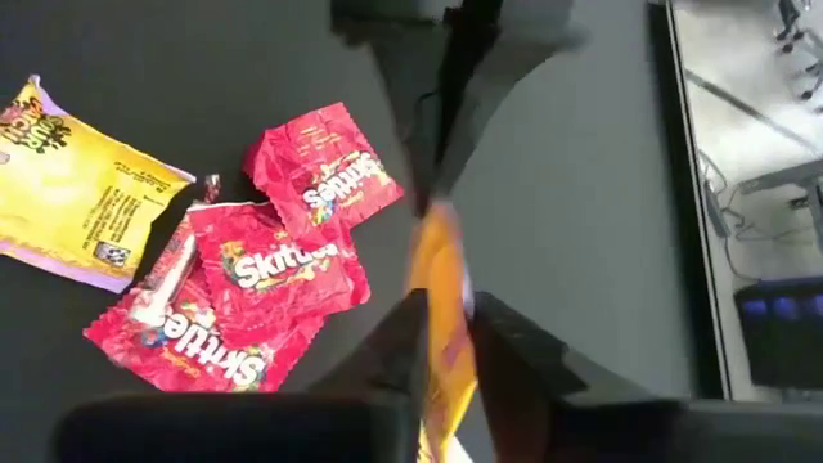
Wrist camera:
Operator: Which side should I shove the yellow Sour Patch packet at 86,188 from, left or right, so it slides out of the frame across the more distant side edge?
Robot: Left.
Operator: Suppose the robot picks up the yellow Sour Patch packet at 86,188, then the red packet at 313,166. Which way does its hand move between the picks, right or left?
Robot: Right.
